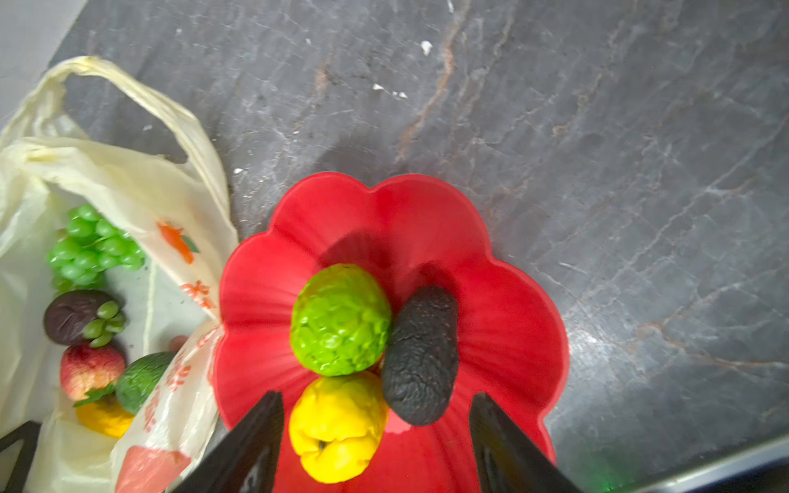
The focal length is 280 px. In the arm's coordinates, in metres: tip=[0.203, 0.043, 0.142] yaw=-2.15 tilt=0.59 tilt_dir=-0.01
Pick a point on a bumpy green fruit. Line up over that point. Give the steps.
Bumpy green fruit: at (341, 321)
Going straight down, the gripper lands at: (419, 334)
Error right in the picture ≈ -0.043 m
Error up in the picture ≈ 0.010 m
Picture right, in the arm's axes = (cos(yaw), sin(yaw)) = (cos(-2.15), sin(-2.15)) = (-0.547, -0.837)
Picture up, in the arm's axes = (-sin(yaw), cos(yaw)) = (0.837, -0.547)
Move = error right × picture right + error up × picture up = -0.043 × (-0.547, -0.837) + 0.010 × (0.837, -0.547) = (0.032, 0.031) m
Goal = tip + move = (0.203, 0.043) + (0.032, 0.031) = (0.235, 0.074) m
Length of the move = √(0.032² + 0.031²) = 0.045 m
Lined up to begin with (within 0.02 m)? 0.045 ≥ 0.02, so no
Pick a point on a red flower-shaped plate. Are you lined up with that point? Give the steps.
Red flower-shaped plate: at (407, 228)
Going straight down, the gripper lands at: (419, 334)
Error right in the picture ≈ -0.014 m
Error up in the picture ≈ 0.066 m
Picture right, in the arm's axes = (cos(yaw), sin(yaw)) = (cos(-2.15), sin(-2.15)) = (-0.547, -0.837)
Picture up, in the arm's axes = (-sin(yaw), cos(yaw)) = (0.837, -0.547)
Move = error right × picture right + error up × picture up = -0.014 × (-0.547, -0.837) + 0.066 × (0.837, -0.547) = (0.063, -0.024) m
Goal = tip + move = (0.203, 0.043) + (0.063, -0.024) = (0.266, 0.019) m
Length of the move = √(0.063² + (-0.024)²) = 0.067 m
Lined up (within 0.02 m)? 0.067 ≥ 0.02, so no
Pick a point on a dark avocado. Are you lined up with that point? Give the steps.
Dark avocado: at (420, 360)
Going straight down, the gripper lands at: (419, 334)
Error right in the picture ≈ 0.002 m
Error up in the picture ≈ -0.013 m
Picture right, in the arm's axes = (cos(yaw), sin(yaw)) = (cos(-2.15), sin(-2.15)) = (-0.547, -0.837)
Picture up, in the arm's axes = (-sin(yaw), cos(yaw)) = (0.837, -0.547)
Move = error right × picture right + error up × picture up = 0.002 × (-0.547, -0.837) + (-0.013) × (0.837, -0.547) = (-0.012, 0.005) m
Goal = tip + move = (0.203, 0.043) + (-0.012, 0.005) = (0.191, 0.048) m
Length of the move = √((-0.012)² + 0.005²) = 0.013 m
Lined up (within 0.02 m)? 0.013 < 0.02, so yes
